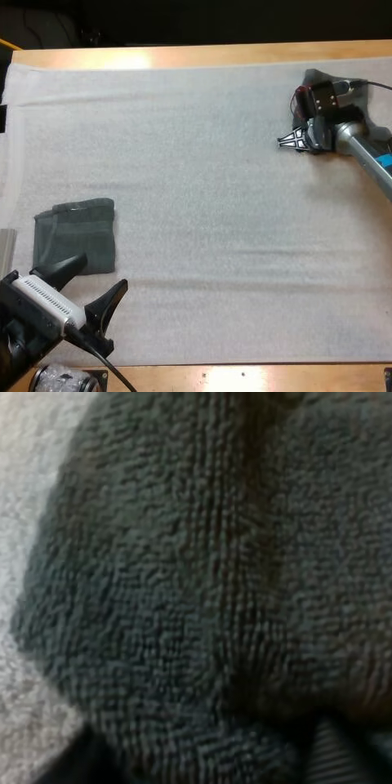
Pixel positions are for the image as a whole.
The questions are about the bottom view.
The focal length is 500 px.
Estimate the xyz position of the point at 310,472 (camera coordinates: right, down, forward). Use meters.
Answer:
(0.029, -0.030, 0.129)

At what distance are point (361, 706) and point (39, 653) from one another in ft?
0.237

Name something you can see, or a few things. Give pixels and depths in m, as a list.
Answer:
- crumpled towel [207, 580]: 0.113 m

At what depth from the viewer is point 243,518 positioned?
0.390ft

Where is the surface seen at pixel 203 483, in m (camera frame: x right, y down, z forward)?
(0.002, -0.024, 0.117)

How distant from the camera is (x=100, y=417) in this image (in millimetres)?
119

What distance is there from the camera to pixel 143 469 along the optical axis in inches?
4.63

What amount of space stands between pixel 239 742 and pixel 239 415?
0.077 metres

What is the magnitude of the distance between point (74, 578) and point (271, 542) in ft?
0.155

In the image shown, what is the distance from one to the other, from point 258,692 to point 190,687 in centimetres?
1.5

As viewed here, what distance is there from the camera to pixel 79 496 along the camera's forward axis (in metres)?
0.116

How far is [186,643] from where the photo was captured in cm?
11.0

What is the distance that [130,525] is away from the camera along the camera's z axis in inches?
4.50

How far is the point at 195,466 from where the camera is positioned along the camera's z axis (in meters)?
0.117

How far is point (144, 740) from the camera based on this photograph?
104 millimetres
